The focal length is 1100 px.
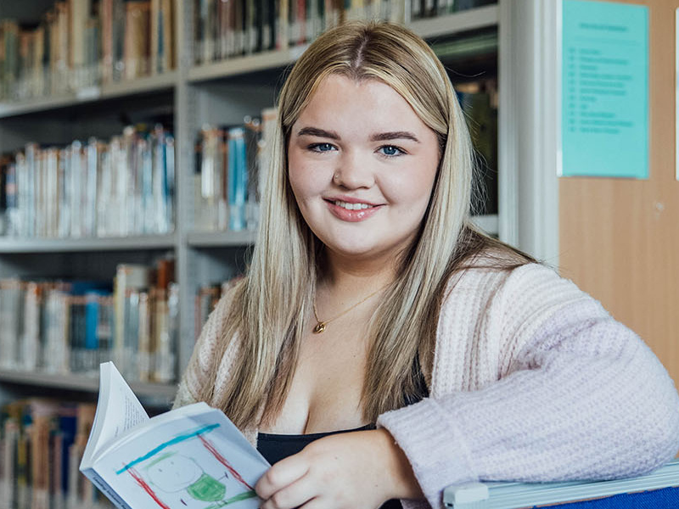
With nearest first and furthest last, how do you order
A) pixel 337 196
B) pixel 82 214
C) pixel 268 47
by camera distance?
pixel 337 196, pixel 268 47, pixel 82 214

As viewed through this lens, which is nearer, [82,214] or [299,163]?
[299,163]

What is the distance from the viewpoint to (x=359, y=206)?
51.3 inches

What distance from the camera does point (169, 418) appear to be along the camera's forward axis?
0.94m

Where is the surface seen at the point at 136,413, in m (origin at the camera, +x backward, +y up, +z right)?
(-1.10, -0.16, -0.20)

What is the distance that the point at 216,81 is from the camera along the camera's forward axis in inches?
100

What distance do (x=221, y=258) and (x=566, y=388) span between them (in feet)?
5.65

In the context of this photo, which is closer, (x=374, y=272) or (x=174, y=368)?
(x=374, y=272)

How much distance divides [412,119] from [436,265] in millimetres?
173

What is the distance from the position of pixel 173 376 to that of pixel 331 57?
4.79 feet

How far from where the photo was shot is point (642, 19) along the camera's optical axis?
1.81 meters

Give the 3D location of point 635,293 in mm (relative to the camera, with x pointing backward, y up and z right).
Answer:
(-1809, -64, 479)

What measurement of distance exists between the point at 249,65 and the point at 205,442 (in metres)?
1.50

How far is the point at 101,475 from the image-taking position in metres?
0.94

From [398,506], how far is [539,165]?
71 cm

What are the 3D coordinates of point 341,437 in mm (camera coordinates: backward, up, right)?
(-995, -165, 2)

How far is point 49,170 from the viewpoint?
9.74 ft

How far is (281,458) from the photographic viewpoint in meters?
1.30

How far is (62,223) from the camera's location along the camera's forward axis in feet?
9.66

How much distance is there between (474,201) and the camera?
1683 mm

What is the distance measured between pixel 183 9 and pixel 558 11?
1.09 metres

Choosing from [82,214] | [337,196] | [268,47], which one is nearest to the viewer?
[337,196]
